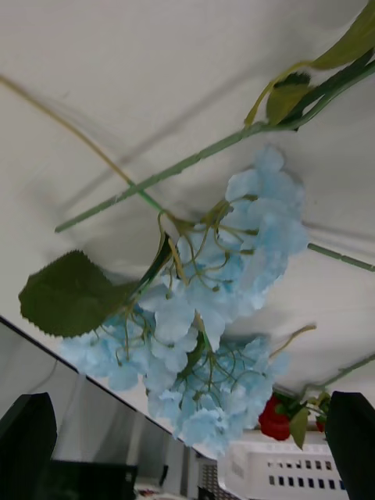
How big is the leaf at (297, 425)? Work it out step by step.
Physical size ≈ 5.6 cm
Edge pixels: (295, 443), (300, 410)
Apparent size = √((300 − 295)² + (443 − 410)²) = 33 px
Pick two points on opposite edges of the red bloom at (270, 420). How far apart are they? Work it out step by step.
Physical size ≈ 4.9 cm
Edge pixels: (260, 425), (285, 415)
Apparent size = √((285 − 260)² + (425 − 415)²) = 27 px
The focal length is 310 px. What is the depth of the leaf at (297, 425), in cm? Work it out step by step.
Distance = focal length × physical size ÷ apparent size = 310 × 5.6 ÷ 33 = 52.6 cm
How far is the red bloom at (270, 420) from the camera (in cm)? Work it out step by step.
Distance = focal length × physical size ÷ apparent size = 310 × 4.9 ÷ 27 = 56.3 cm
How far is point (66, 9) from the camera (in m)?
0.17
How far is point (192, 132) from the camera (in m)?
0.21
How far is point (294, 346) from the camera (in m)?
0.41
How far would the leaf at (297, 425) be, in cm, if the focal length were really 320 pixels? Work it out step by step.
Distance = focal length × physical size ÷ apparent size = 320 × 5.6 ÷ 33 = 54.3 cm
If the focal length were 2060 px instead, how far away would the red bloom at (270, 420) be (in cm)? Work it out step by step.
Distance = focal length × physical size ÷ apparent size = 2060 × 4.9 ÷ 27 = 373.9 cm
